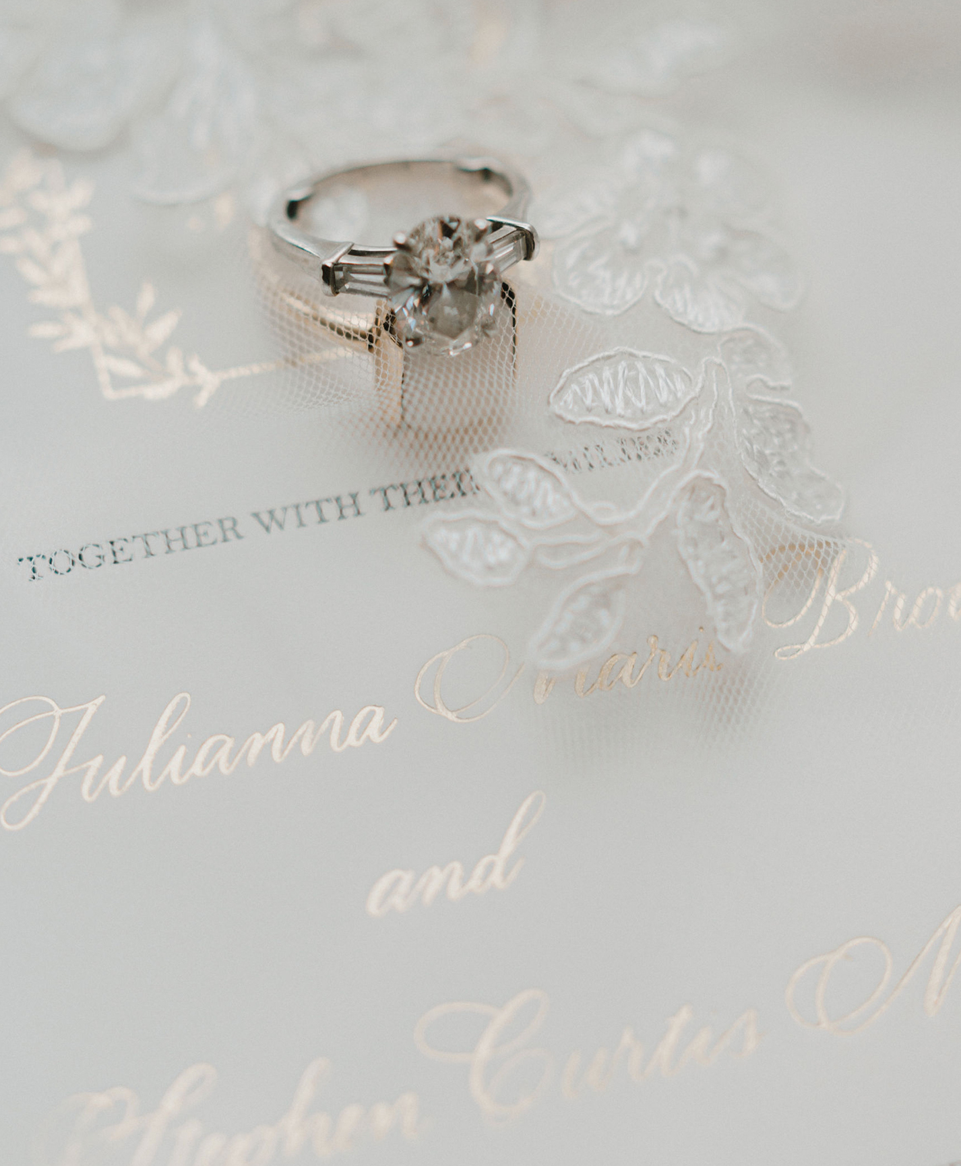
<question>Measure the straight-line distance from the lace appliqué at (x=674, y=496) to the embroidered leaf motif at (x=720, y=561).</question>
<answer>6 mm</answer>
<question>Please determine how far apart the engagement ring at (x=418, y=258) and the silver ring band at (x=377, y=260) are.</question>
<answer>5 mm</answer>
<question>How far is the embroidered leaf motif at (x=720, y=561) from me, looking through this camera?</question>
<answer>106 mm</answer>
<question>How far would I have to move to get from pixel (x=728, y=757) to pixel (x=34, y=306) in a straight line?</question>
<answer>70 mm</answer>
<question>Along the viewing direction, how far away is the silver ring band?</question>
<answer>114 mm</answer>
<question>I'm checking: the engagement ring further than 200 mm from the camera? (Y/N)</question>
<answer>N</answer>
